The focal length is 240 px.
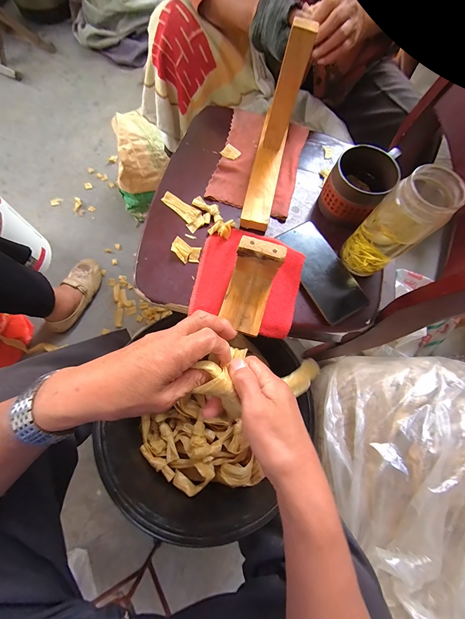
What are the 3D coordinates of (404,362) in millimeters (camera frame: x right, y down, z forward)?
(417, 129, 590)

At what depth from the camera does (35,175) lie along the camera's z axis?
0.921m

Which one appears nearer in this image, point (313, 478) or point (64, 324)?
point (313, 478)

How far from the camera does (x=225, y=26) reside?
0.516 metres

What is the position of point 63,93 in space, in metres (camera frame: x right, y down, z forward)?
(-0.763, -0.972, 1.097)

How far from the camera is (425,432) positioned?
0.471m

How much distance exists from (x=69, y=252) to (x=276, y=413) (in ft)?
2.952

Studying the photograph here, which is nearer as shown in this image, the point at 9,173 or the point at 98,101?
the point at 9,173

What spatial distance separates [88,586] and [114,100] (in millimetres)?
1741

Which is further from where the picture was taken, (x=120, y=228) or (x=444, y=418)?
(x=120, y=228)

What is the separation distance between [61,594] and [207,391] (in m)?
0.364

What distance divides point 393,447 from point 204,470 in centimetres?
36.7

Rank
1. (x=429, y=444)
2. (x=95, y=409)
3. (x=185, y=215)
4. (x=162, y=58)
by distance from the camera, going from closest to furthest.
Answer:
(x=95, y=409), (x=185, y=215), (x=429, y=444), (x=162, y=58)

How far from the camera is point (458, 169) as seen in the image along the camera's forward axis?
12.69 inches

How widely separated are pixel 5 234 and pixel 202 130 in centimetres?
60.2

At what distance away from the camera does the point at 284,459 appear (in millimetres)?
199

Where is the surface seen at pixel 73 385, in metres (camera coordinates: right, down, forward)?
(-0.132, 0.063, 0.202)

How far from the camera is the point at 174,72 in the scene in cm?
53.0

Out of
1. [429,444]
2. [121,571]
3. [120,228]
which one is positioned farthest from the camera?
[120,228]

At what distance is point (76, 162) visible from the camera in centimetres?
94.8

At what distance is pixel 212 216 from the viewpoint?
1.326 ft

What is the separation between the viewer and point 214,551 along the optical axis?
0.641 meters

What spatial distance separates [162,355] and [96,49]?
175.8cm
